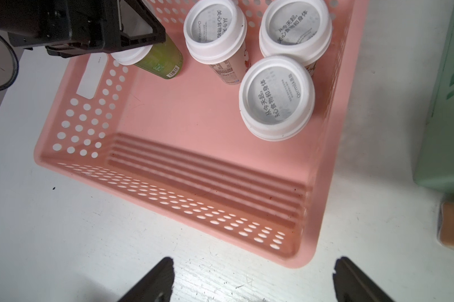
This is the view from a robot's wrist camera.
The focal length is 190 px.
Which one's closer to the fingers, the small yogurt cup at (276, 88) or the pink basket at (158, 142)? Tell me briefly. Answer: The small yogurt cup — that one's closer.
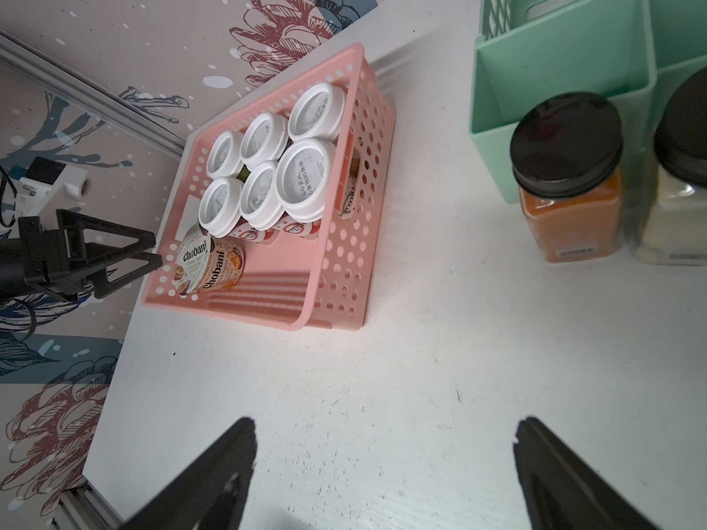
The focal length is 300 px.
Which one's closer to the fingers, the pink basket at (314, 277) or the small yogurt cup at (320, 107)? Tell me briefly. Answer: The pink basket — that one's closer.
